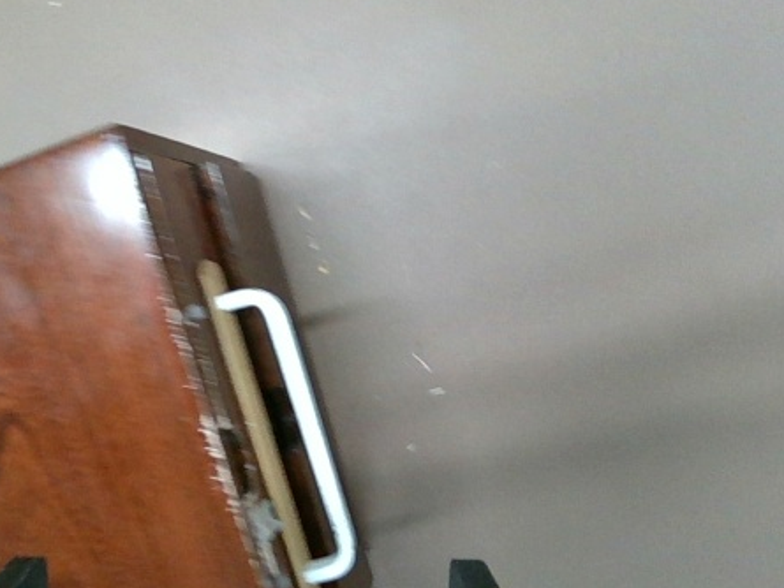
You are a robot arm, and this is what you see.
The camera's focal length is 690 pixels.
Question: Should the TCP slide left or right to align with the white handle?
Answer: Right

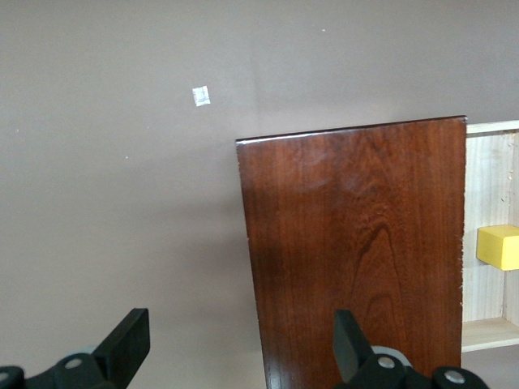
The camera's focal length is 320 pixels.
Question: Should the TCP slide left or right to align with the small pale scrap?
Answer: Left

